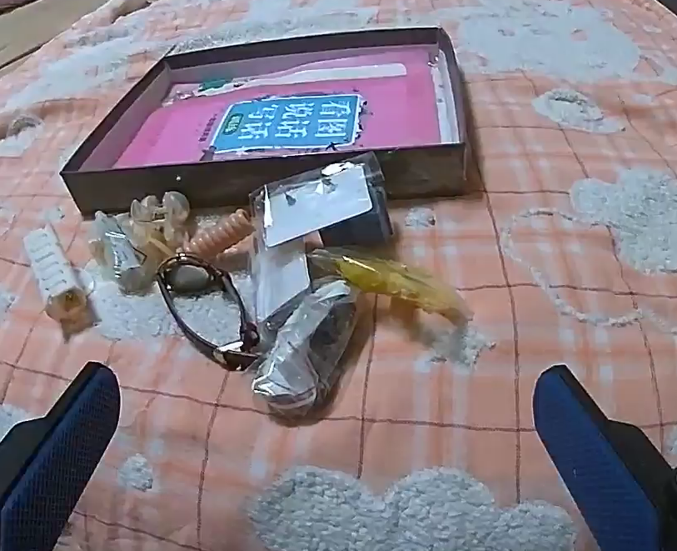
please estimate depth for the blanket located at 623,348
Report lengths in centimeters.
24.1 cm

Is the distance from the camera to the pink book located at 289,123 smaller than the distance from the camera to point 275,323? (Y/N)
N

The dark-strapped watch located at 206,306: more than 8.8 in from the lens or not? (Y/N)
Y

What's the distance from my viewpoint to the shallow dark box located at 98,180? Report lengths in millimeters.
350 mm

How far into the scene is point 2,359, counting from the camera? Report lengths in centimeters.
29.2 cm

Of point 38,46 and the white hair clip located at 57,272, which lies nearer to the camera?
the white hair clip located at 57,272

